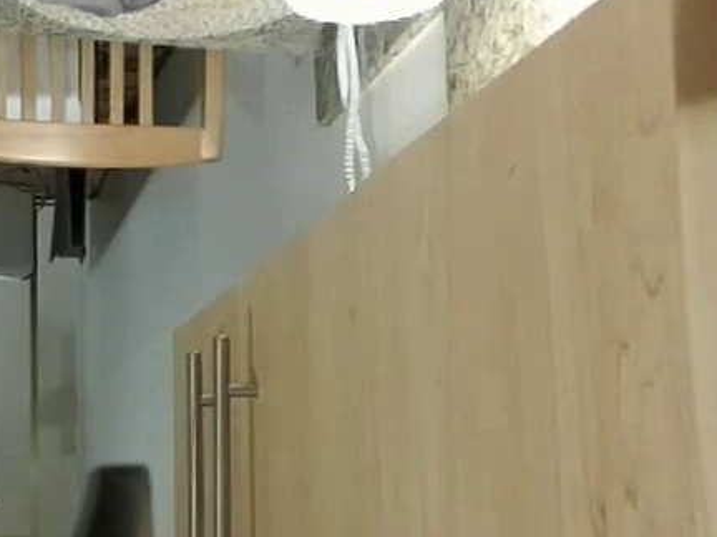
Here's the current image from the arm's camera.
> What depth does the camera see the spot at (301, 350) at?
0.75m
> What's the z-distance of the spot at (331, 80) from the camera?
1.67m
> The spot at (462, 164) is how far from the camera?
0.53m
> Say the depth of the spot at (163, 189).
2.95m
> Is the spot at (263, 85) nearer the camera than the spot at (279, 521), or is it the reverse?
the spot at (279, 521)
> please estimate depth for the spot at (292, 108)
1.87m
